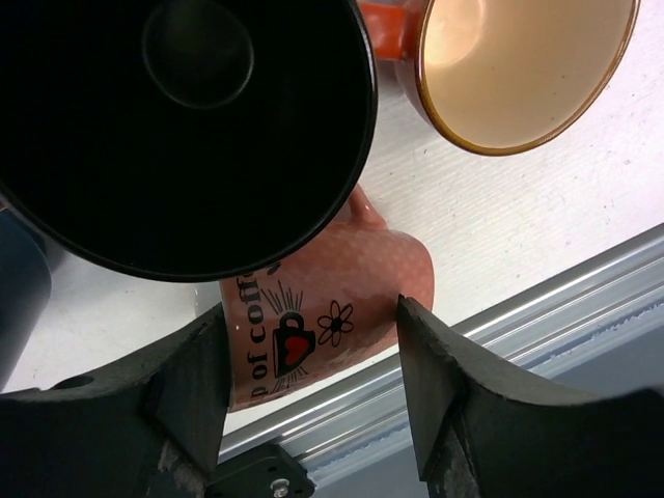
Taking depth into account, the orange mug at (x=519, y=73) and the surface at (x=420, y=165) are 5.5 cm apart.
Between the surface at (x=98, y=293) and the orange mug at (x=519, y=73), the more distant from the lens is the surface at (x=98, y=293).
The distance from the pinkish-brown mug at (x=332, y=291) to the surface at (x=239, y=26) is 9.1 cm.
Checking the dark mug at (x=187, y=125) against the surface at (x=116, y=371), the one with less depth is the surface at (x=116, y=371).
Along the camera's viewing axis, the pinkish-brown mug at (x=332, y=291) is 13.0 cm out.
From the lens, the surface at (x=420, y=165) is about 17.9 cm away.
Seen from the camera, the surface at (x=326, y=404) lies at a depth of 25.3 cm.
